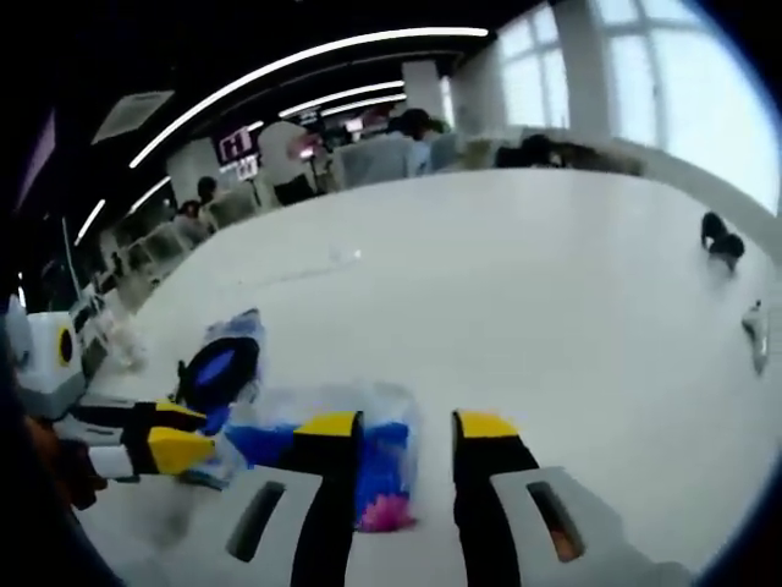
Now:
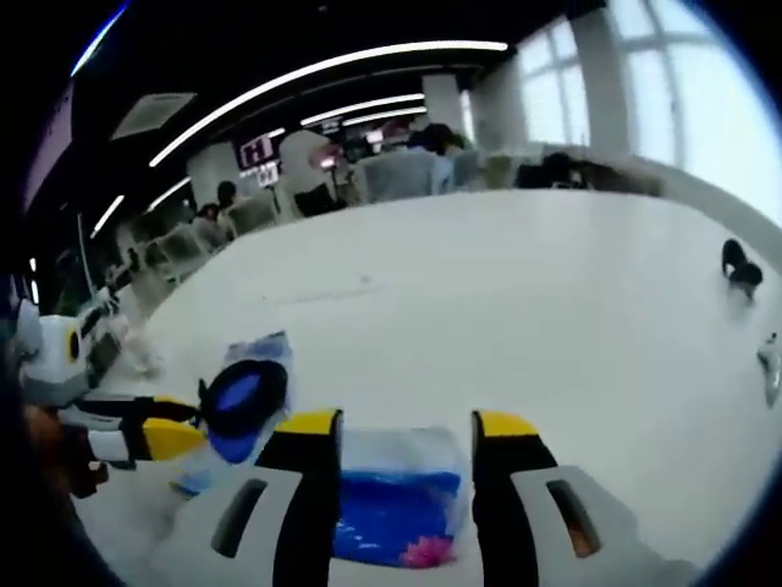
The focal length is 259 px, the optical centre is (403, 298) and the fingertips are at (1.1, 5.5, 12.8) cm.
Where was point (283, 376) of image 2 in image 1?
[255, 349]
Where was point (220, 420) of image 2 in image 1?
[198, 397]
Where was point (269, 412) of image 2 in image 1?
[241, 385]
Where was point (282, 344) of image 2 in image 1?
[255, 321]
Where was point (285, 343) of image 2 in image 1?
[257, 320]
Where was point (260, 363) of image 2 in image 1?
[236, 340]
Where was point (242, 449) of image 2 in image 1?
[216, 421]
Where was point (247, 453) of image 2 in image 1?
[220, 424]
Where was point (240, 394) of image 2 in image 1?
[215, 370]
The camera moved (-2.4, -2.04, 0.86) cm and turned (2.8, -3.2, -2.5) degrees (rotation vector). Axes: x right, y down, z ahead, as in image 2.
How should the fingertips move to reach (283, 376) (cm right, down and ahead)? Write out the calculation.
In image 1: (255, 349)
Lens distortion: too large to triangulate
Depth by eye ≈ 23.9 cm
Right of the camera ≈ -12.4 cm
Down from the camera ≈ 8.1 cm
Offset = (right, down, depth) - fingertips = (-12.4, 8.1, 23.9) - (1.1, 5.5, 12.8) = (-13.5, 2.6, 11.1) cm
Is that point where the fingertips would close? no
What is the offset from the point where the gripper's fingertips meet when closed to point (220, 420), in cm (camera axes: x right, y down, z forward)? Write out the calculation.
In image 1: (198, 397)
Lens distortion: too large to triangulate
Depth by eye ≈ 19.0 cm
Right of the camera ≈ -18.3 cm
Down from the camera ≈ 12.2 cm
Offset = (right, down, depth) - fingertips = (-18.3, 12.2, 19.0) - (1.1, 5.5, 12.8) = (-19.4, 6.7, 6.2) cm
Is that point where the fingertips would close? no
